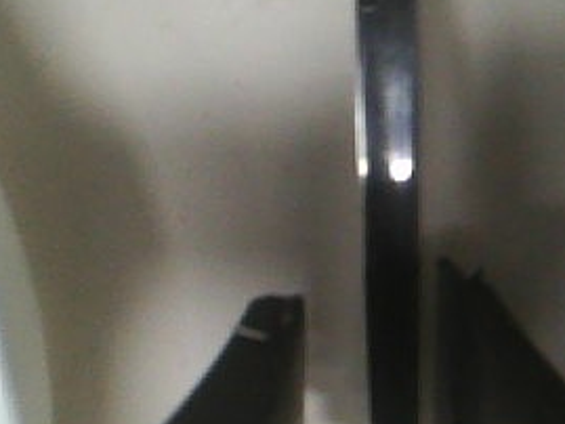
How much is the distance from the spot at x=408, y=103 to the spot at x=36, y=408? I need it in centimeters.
About 6.0 cm.

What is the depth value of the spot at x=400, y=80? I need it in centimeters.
About 12.0 cm.

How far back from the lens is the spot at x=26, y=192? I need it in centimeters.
About 14.1 cm.

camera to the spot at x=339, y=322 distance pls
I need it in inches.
About 5.2 in.

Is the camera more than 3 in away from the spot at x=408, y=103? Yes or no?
Yes.

